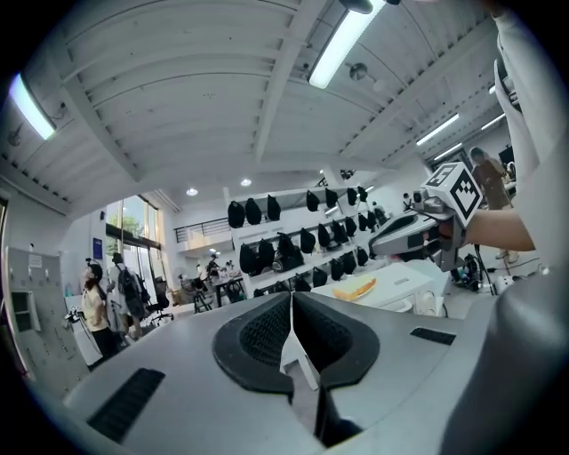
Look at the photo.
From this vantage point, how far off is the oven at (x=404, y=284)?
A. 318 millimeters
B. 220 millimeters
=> A.
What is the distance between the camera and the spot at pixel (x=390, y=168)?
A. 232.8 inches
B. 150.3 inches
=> B.
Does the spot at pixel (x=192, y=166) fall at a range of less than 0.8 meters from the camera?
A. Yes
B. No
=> B.
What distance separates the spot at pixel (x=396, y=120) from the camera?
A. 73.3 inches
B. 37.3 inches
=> A.
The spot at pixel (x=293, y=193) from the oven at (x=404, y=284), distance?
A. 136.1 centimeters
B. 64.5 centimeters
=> A.
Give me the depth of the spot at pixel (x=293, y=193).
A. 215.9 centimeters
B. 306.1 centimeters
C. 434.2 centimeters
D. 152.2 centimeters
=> D.
